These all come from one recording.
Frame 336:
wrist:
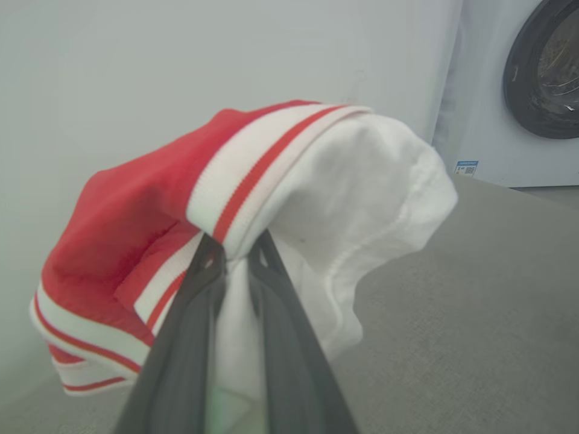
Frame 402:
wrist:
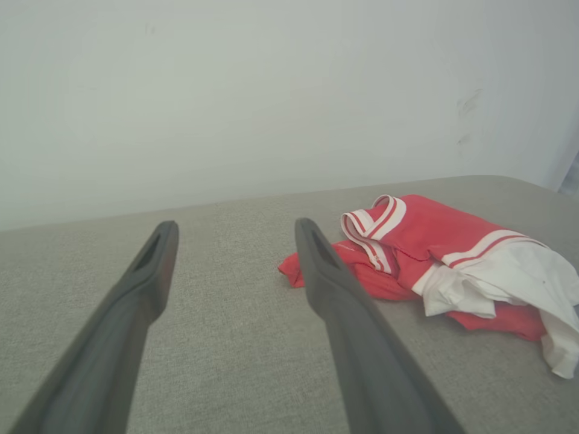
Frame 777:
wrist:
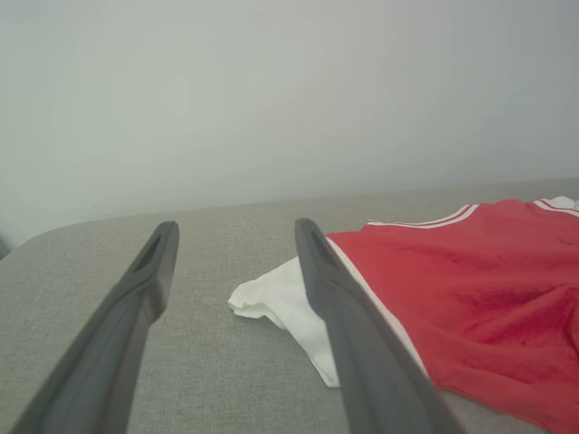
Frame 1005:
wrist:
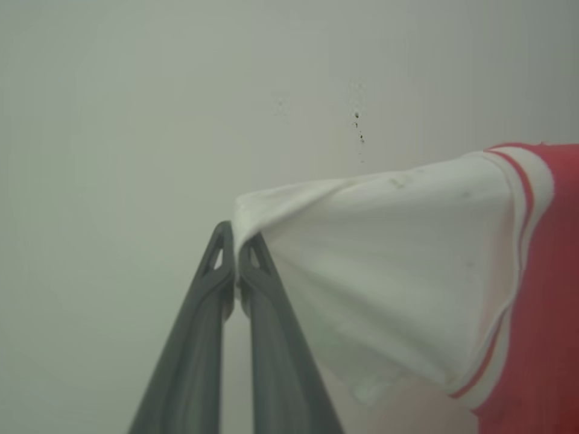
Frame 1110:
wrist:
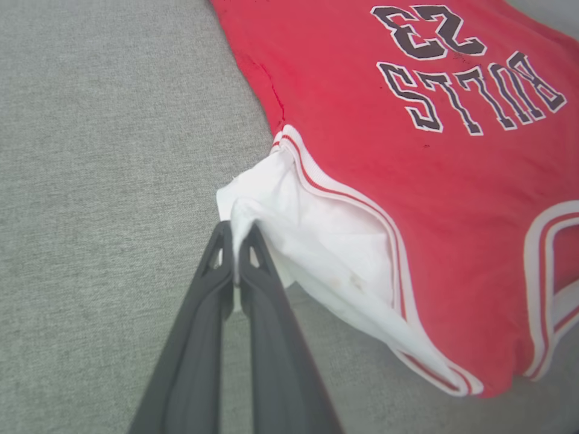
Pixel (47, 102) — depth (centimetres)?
The estimated depth of pixel (47, 102) from the camera is 16.9 cm.
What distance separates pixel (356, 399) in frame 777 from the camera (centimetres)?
The distance between the lens and pixel (356, 399) in frame 777 is 6.2 cm.
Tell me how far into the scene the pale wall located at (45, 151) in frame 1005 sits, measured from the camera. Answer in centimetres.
The pale wall located at (45, 151) in frame 1005 is at a depth of 35.7 cm.
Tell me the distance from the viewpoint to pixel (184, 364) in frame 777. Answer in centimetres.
From the lens, pixel (184, 364) in frame 777 is about 21.3 cm away.
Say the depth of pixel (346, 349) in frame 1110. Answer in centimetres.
From where the picture was taken, pixel (346, 349) in frame 1110 is about 15.4 cm away.
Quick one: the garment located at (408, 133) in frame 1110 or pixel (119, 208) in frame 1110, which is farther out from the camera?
Between pixel (119, 208) in frame 1110 and the garment located at (408, 133) in frame 1110, the greater distance from the camera belongs to the garment located at (408, 133) in frame 1110.
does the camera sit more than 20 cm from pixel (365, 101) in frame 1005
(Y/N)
Y
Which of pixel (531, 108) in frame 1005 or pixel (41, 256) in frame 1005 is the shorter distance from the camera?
In the depth comparison of pixel (531, 108) in frame 1005 and pixel (41, 256) in frame 1005, the closer one is pixel (41, 256) in frame 1005.
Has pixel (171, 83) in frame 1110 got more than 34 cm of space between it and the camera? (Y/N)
N
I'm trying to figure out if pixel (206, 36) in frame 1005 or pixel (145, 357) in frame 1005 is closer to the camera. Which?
Comparing how far pixel (206, 36) in frame 1005 and pixel (145, 357) in frame 1005 are from the camera, the nearer is pixel (145, 357) in frame 1005.
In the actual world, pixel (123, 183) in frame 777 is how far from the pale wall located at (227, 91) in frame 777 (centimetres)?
A straight line from pixel (123, 183) in frame 777 to the pale wall located at (227, 91) in frame 777 would be 28.2 cm long.
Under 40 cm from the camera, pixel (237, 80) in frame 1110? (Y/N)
Y
